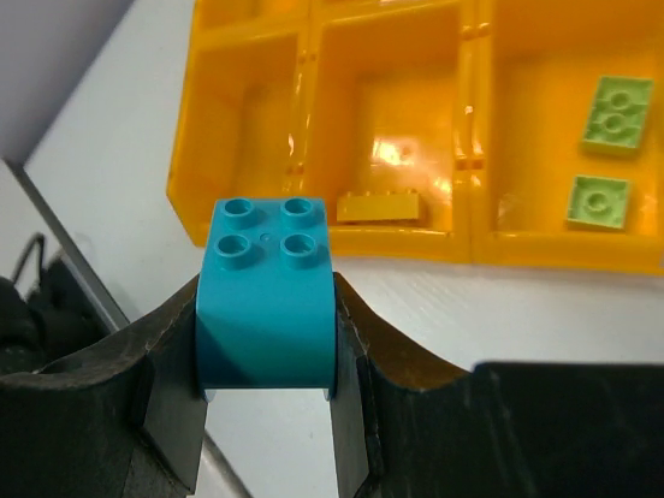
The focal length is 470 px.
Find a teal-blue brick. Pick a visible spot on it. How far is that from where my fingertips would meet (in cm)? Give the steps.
Where the fingertips would meet: at (271, 281), depth ≈ 14.9 cm
Teal-blue brick: at (267, 291), depth ≈ 11.2 cm
Ahead = object depth - fingertip depth = 11.2 - 14.9 = -3.7 cm
Right of the fingertips ≈ 0.0 cm
Down from the fingertips ≈ -0.2 cm
Straight-line distance = √(ahead² + right² + down²) = √((-3.7)² + 0.0² + (-0.2)²) = 3.7 cm
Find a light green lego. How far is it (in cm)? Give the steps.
Pixel: (622, 98)
Edge pixels: (608, 155), (626, 77)
Size in pixels = √((626 - 608)² + (155 - 77)²) = 80 px
Real size ≈ 5.2 cm
Depth = focal length · real size / size in pixels = 470 · 5.2 / 80 = 30.6 cm
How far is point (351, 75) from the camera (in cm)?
40.2
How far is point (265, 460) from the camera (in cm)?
39.5
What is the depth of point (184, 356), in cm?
9.9
